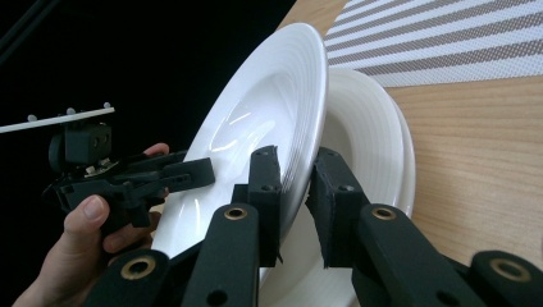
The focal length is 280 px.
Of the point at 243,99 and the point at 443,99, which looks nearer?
the point at 443,99

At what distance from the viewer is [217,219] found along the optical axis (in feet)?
0.222

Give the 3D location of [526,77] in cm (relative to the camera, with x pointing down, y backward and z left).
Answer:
(-4.0, -14.5, -13.4)

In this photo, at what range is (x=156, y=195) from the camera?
8.94 inches

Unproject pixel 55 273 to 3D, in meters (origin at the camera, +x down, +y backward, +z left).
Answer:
(0.100, -0.230, 0.179)

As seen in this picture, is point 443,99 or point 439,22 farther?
point 439,22

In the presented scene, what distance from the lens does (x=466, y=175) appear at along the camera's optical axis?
139 millimetres

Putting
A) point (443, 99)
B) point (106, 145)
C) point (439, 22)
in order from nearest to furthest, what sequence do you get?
point (443, 99) < point (439, 22) < point (106, 145)

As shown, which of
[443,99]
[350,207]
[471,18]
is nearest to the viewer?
[350,207]

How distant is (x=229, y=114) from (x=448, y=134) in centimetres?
15.5

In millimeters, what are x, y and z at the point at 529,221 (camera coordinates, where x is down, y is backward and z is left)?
(28, -113, -105)

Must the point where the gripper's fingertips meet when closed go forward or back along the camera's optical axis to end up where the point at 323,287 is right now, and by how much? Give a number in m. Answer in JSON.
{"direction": "forward", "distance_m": 0.027}

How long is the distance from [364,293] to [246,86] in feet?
0.568

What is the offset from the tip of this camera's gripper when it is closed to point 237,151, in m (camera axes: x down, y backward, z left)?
(-0.008, -0.108, 0.035)

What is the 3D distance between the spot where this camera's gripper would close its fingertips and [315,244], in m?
0.073

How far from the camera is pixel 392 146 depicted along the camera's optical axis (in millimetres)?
130

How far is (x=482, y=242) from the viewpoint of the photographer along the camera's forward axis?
120 millimetres

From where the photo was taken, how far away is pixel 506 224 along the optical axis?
0.385 ft

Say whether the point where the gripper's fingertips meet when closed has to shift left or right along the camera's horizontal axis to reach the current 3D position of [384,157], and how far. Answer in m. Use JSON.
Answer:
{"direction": "right", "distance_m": 0.044}

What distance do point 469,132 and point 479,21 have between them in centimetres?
9.3

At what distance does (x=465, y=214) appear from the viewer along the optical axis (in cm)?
13.0

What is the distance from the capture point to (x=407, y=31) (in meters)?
0.236

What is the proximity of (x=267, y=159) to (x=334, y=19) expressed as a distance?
323mm

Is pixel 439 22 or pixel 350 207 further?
pixel 439 22

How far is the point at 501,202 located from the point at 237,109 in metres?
0.173

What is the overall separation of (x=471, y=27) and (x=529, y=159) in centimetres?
11.2

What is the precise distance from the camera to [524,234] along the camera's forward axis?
112 millimetres
